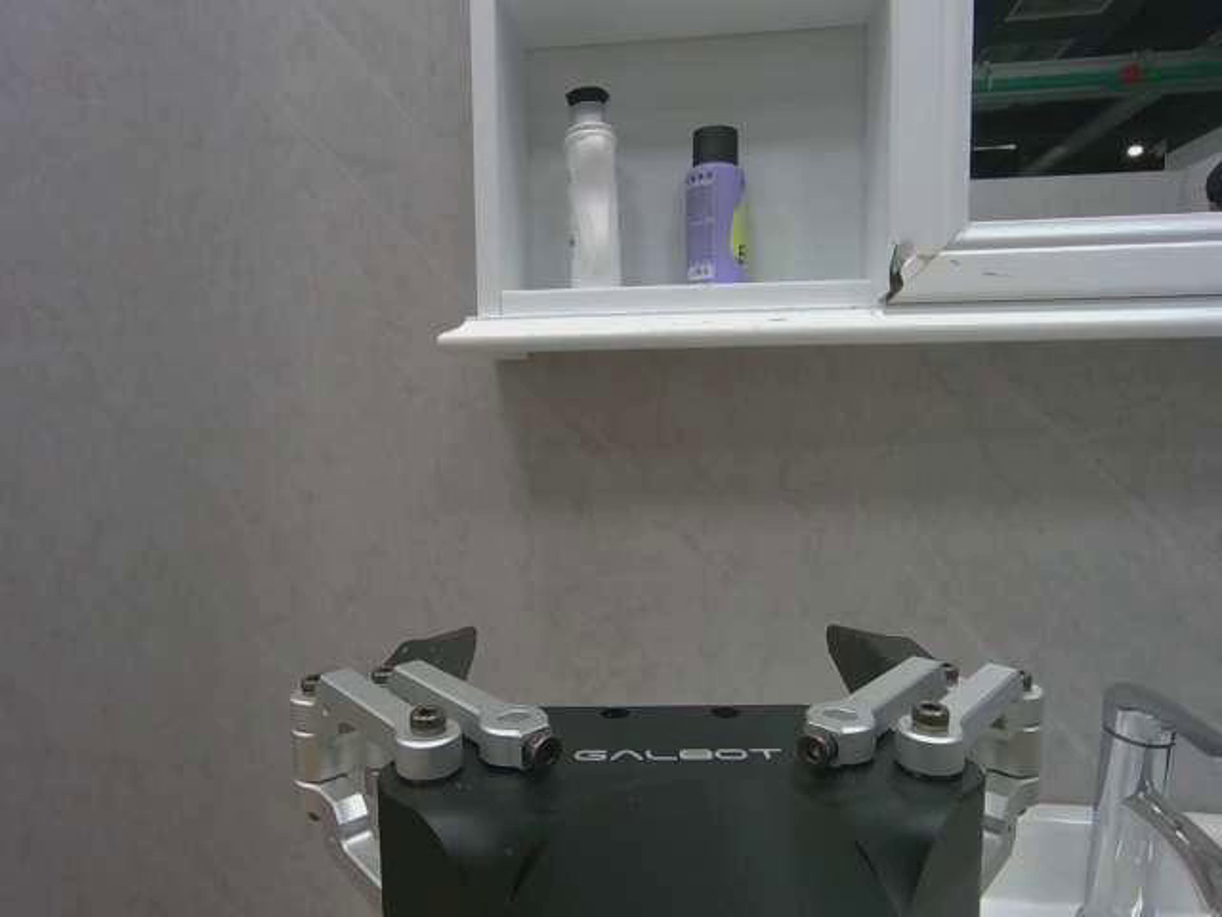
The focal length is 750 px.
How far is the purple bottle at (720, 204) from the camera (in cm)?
55.3
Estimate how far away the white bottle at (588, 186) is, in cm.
54.0
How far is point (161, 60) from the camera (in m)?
0.657
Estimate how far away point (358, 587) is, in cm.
67.4
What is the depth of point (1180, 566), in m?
0.576
